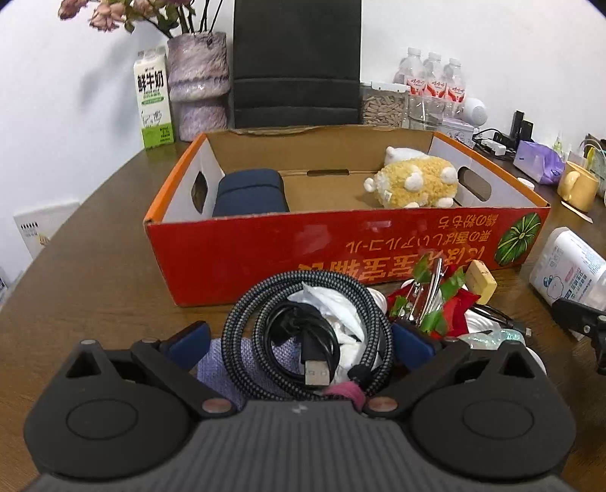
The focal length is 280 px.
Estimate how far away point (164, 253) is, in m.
0.156
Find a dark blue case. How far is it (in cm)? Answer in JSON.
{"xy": [250, 193], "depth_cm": 26.5}
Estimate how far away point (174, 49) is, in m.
0.416
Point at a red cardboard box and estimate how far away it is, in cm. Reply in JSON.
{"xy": [341, 257], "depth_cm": 17.7}
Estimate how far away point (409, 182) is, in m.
0.260
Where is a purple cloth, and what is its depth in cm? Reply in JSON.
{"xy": [211, 372], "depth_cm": 14.7}
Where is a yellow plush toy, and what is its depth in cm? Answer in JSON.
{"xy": [413, 182], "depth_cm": 26.0}
